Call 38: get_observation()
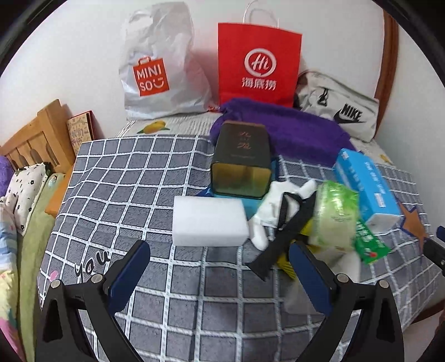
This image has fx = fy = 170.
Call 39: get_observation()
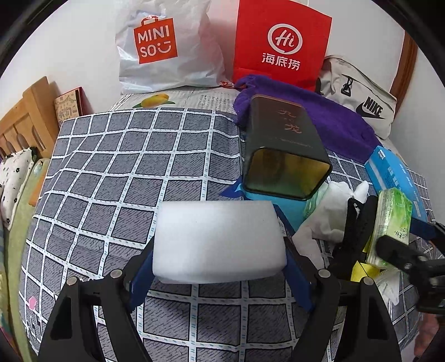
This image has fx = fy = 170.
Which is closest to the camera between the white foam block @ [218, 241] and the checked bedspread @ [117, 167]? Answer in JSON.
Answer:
{"result": "white foam block"}
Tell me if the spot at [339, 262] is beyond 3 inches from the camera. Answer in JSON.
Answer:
{"result": true}
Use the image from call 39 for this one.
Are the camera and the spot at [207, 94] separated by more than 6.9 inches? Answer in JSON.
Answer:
{"result": true}
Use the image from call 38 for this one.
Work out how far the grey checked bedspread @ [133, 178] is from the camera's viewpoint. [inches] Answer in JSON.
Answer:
{"result_in": 10.6}
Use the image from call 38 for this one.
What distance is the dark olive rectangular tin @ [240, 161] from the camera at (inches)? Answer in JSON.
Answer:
{"result_in": 8.1}
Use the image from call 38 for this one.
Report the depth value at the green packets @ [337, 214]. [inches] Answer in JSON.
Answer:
{"result_in": 5.9}
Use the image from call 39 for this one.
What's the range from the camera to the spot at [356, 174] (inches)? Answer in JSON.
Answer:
{"result_in": 8.5}
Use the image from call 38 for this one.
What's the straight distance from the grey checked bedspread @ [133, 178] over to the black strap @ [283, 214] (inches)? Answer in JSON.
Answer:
{"result_in": 9.5}
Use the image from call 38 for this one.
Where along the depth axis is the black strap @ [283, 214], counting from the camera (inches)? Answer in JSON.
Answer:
{"result_in": 6.9}
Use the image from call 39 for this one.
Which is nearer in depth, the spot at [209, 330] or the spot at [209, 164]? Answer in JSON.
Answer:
{"result": "spot at [209, 330]"}
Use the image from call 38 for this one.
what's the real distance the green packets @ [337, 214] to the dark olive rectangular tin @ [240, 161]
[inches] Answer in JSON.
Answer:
{"result_in": 5.1}
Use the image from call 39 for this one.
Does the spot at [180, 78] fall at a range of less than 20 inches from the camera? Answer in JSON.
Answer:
{"result": true}
